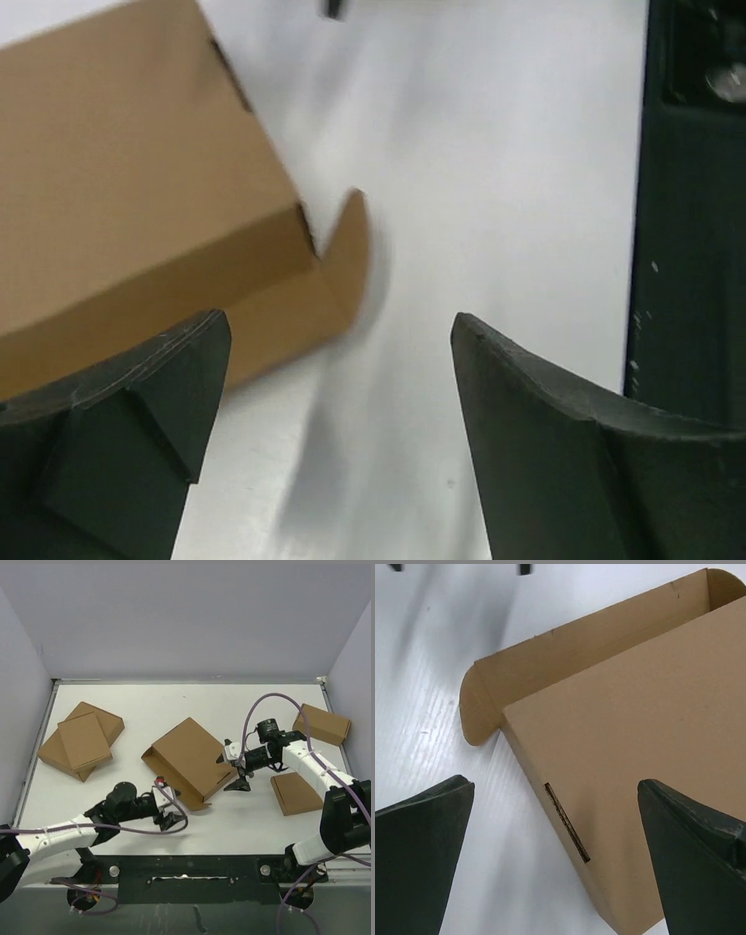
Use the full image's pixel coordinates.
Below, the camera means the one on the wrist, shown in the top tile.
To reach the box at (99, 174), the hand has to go left.
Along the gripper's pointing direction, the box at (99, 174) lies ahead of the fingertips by 9.9 cm.
